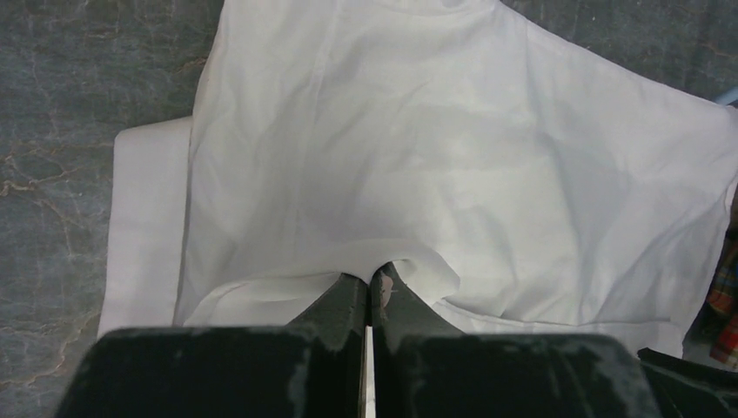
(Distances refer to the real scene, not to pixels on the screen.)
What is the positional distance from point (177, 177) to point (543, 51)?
0.330 meters

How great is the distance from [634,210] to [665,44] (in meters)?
0.182

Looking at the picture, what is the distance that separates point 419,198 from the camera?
32.3cm

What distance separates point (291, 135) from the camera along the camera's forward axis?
0.913 ft

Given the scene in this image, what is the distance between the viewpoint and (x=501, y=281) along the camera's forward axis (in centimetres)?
36.8

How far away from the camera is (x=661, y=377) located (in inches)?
14.22

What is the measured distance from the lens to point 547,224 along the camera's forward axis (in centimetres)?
37.9

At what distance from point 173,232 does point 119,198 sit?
3.9 cm

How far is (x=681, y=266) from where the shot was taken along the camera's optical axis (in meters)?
0.468

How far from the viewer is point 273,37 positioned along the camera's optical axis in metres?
0.265

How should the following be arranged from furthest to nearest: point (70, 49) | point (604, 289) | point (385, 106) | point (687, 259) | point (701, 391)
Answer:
1. point (687, 259)
2. point (604, 289)
3. point (701, 391)
4. point (385, 106)
5. point (70, 49)

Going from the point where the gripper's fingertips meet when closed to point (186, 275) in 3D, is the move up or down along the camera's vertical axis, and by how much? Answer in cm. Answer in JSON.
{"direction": "down", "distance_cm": 2.8}

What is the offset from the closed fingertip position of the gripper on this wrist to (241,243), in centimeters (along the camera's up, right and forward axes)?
(-0.6, -9.6, 12.7)

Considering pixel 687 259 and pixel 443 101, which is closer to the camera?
pixel 443 101

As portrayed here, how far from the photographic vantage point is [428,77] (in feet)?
1.019

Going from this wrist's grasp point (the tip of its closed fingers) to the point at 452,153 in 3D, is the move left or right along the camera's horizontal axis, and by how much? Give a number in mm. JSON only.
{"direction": "right", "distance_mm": 70}

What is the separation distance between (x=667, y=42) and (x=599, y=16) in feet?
0.342

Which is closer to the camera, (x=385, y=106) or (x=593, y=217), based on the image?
(x=385, y=106)

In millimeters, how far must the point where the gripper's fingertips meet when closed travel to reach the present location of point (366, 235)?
161

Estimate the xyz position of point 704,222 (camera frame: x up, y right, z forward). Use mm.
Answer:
(-16, 418, 472)

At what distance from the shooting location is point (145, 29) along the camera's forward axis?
0.238 metres

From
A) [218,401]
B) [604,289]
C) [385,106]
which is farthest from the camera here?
[604,289]

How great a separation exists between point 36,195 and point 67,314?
79 mm

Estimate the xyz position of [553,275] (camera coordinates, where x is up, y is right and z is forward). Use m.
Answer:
(-0.068, 0.187, 0.391)

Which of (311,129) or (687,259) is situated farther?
(687,259)

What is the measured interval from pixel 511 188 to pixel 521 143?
0.143ft

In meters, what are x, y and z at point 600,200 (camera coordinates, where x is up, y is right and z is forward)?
(0.010, 0.242, 0.401)
